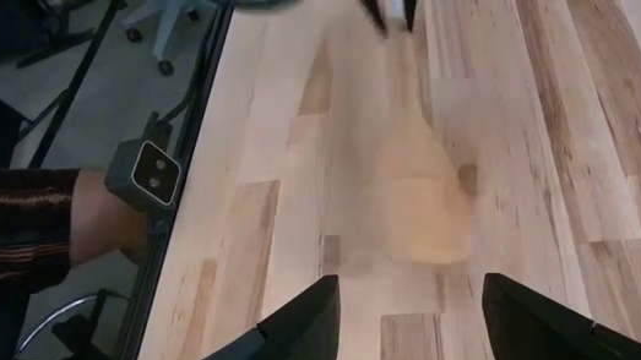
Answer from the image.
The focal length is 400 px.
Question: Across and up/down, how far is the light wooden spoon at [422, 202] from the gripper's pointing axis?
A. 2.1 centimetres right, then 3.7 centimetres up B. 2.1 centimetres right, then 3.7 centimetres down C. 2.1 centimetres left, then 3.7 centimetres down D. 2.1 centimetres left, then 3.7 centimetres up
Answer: B. 2.1 centimetres right, then 3.7 centimetres down

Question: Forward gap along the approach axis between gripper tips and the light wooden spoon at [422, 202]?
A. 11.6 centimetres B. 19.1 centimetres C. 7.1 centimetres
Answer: B. 19.1 centimetres

